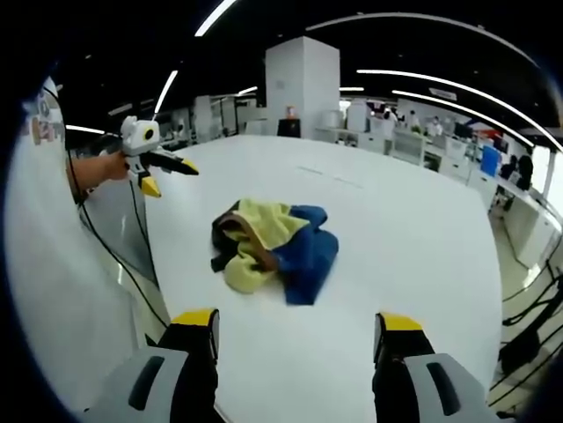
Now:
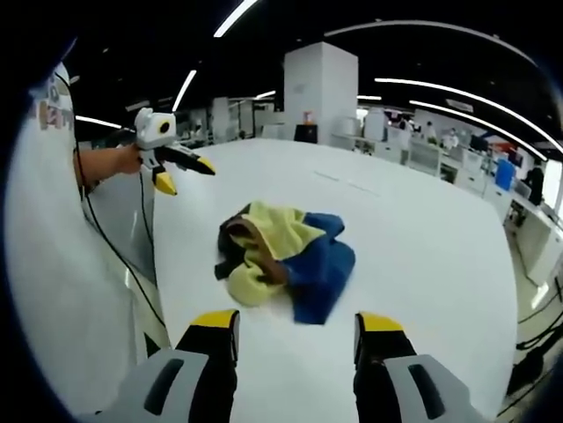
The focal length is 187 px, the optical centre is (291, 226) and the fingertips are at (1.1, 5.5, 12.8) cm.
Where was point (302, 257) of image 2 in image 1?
[289, 246]
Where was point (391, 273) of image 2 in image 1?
[374, 258]
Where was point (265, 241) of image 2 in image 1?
[255, 234]
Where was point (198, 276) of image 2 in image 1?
[195, 271]
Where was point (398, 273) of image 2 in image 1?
[380, 258]
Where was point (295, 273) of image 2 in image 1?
[285, 261]
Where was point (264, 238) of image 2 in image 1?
[255, 231]
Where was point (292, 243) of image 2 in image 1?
[280, 234]
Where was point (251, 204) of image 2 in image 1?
[240, 201]
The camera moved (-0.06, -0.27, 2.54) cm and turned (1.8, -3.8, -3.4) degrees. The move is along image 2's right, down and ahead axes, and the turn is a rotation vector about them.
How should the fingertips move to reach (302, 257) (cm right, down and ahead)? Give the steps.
In image 1: (289, 246)
Lens distortion: small
With the camera's turn undone = (289, 246) rotated by (-1.8, 3.8, 3.4) degrees = (300, 252)
Shift in y = 252 - 257 = -5 px, too small to triangulate
Depth by eye ~ 22.4 cm
Right of the camera = (x - centre x) * depth / focal length = (302 - 291) * 22.4 / 187 = 1.3 cm
Down from the camera = (y - centre y) * depth / focal length = (257 - 226) * 22.4 / 187 = 3.7 cm
From the fingertips = (right, down, depth) - fingertips = (1.3, 3.7, 22.4) - (1.1, 5.5, 12.8) = (0.2, -1.8, 9.6) cm
Would the fingertips close on that exact spot? no
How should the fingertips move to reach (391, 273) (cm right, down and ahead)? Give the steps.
In image 1: (374, 258)
Lens distortion: too large to triangulate
Depth by eye ~ 24.7 cm
Right of the camera ~ 15.2 cm
Down from the camera ~ 7.1 cm
From the fingertips = (right, down, depth) - fingertips = (15.2, 7.1, 24.7) - (1.1, 5.5, 12.8) = (14.1, 1.6, 11.9) cm
Would the fingertips close on that exact spot? no
